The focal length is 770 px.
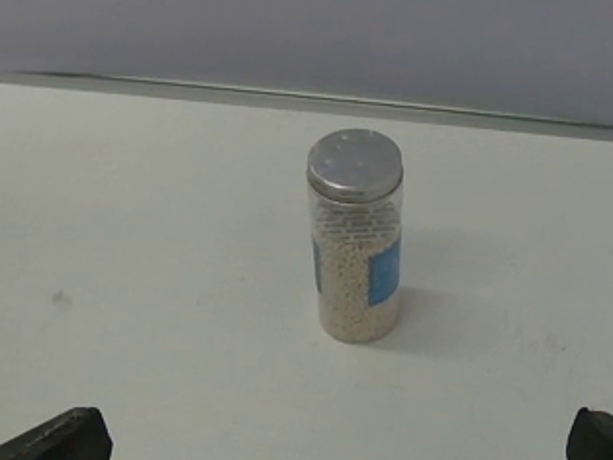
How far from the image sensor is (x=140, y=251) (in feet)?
2.061

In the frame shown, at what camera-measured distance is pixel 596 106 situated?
2.350ft

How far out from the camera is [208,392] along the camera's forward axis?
0.528 m

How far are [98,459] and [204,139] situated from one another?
23.44 inches

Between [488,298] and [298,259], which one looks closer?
[488,298]

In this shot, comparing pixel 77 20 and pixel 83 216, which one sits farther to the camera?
pixel 77 20

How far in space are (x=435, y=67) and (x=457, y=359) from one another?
1.011 feet

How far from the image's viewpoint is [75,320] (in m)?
0.582

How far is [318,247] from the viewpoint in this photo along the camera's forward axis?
50.0cm

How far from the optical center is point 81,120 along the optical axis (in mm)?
755

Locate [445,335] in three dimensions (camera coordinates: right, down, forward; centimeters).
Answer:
(10.0, 7.7, 54.9)

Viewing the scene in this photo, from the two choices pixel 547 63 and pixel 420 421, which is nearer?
pixel 420 421

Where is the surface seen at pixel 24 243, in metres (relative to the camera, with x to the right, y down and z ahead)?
(-0.231, 0.012, 0.643)

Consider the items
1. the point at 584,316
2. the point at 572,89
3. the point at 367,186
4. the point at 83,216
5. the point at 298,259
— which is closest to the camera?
the point at 367,186

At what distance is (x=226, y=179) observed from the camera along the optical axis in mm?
683

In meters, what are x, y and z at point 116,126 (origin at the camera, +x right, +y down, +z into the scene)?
(-0.178, -0.096, 0.747)

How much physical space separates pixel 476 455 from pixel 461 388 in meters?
0.051

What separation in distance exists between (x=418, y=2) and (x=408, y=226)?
0.200 metres

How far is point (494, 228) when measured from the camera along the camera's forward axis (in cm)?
62.2

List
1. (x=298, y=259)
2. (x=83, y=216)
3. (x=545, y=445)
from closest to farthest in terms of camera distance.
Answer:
(x=545, y=445)
(x=298, y=259)
(x=83, y=216)

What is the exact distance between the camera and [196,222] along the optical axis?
0.648 metres

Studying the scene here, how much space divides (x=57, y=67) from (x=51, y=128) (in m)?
0.111

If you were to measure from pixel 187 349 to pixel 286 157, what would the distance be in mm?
219
